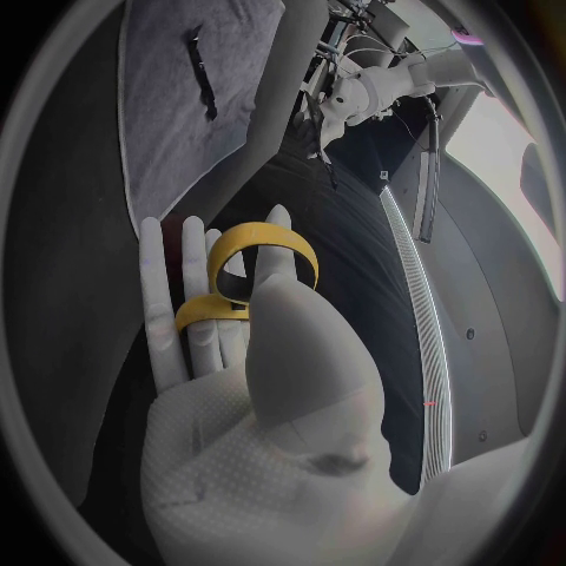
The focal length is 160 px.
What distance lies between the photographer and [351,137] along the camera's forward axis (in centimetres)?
193.5

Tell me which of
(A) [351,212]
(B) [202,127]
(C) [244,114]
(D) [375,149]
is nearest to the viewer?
(B) [202,127]

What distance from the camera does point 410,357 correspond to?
0.960 m

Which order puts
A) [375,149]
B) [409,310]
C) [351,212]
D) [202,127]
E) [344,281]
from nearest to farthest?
[202,127], [344,281], [409,310], [351,212], [375,149]

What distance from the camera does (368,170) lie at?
220.6 centimetres

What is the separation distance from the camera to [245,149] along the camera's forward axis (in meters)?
0.382

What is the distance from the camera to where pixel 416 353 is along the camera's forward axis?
101.0cm

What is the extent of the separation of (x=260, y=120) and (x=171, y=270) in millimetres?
404

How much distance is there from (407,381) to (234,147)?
4.686 feet

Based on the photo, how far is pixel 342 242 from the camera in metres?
1.224

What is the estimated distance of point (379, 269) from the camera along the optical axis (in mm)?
1297

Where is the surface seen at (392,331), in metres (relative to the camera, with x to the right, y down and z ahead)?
(0.859, 0.302, 1.008)

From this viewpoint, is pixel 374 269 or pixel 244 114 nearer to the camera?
pixel 244 114

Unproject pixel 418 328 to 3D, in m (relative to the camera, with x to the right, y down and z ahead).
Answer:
(1.298, 0.345, 1.125)

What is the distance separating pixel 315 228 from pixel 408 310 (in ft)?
3.675

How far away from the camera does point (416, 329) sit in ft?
3.724

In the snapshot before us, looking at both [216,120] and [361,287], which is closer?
[216,120]

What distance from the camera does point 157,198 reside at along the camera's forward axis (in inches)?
6.74

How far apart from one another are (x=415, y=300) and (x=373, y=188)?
188.7 centimetres

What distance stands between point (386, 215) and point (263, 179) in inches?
82.43

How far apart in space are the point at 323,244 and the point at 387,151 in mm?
2251

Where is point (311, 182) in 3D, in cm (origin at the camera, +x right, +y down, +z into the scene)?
(33.8, -82.8, 149.6)

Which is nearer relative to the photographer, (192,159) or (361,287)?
(192,159)
